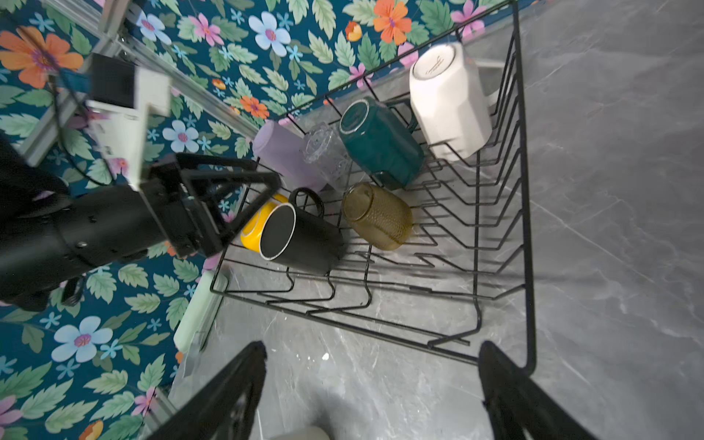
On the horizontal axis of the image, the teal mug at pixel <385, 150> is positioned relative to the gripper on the right.
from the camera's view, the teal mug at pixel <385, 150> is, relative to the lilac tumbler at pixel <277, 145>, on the right.
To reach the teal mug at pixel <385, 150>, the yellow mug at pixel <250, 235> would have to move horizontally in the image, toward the right.
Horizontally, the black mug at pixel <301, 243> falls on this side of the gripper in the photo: left
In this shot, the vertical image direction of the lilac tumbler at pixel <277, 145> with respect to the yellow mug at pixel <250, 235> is up.
